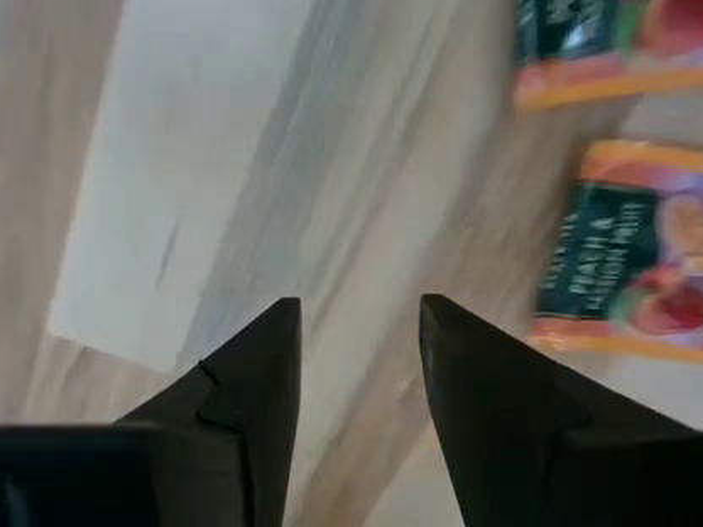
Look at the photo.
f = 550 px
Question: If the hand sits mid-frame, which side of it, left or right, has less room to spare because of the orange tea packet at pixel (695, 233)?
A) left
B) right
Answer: B

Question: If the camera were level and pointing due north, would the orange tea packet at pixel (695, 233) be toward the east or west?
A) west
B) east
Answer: B

